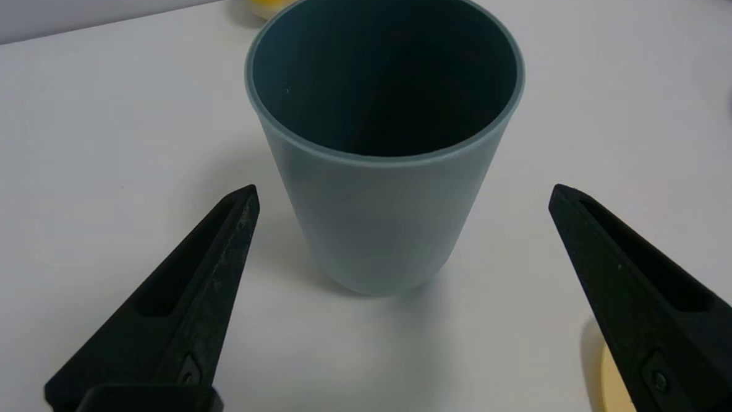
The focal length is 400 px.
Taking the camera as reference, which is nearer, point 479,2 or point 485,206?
point 485,206

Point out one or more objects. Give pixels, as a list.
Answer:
- cup [383, 148]

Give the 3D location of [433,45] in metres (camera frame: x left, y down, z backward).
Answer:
(-0.022, -0.053, -0.131)

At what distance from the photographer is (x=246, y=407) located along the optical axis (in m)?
0.158

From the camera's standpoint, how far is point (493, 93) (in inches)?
4.57

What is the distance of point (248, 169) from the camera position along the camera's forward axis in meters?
0.222

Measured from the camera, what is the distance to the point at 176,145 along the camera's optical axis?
233mm

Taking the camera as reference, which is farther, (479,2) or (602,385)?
(479,2)

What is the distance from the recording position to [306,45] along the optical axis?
5.02 inches

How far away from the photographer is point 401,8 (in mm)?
126

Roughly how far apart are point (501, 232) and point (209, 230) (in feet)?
0.476

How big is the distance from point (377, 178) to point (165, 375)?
0.056 meters

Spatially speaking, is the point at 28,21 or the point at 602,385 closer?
the point at 602,385

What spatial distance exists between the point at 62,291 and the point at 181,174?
0.078 meters

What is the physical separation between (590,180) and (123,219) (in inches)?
9.77

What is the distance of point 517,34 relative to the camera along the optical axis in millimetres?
282

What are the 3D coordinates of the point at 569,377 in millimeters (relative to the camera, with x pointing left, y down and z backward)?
(-83, 70, -161)

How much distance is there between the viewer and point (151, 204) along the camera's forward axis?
211mm
